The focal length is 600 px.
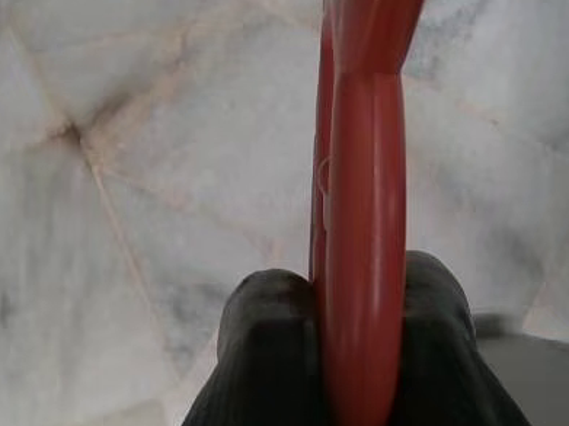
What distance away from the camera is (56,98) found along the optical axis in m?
0.678

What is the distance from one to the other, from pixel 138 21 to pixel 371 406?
0.679 meters

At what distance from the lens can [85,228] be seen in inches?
26.42

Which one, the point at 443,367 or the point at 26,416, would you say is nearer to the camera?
the point at 443,367

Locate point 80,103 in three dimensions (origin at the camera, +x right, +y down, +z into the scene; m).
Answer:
(-0.227, -0.121, 0.676)

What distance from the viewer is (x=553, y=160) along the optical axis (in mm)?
640

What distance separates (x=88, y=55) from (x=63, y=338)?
1.049 feet

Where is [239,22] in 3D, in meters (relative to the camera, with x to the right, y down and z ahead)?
(-0.049, -0.209, 0.668)

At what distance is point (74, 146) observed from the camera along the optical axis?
675mm

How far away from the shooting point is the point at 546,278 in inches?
24.98

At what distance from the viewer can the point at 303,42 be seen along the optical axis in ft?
2.174

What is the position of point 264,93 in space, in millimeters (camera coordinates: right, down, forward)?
(-22, -130, 663)

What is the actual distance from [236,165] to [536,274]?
0.350m

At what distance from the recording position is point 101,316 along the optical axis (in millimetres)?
667

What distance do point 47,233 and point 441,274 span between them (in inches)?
26.07

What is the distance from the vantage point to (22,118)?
0.680 metres

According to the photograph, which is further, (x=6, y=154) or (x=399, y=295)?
(x=6, y=154)

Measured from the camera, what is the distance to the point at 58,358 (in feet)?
2.195

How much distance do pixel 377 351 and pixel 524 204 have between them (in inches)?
24.89

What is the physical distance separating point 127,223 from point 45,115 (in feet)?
0.501
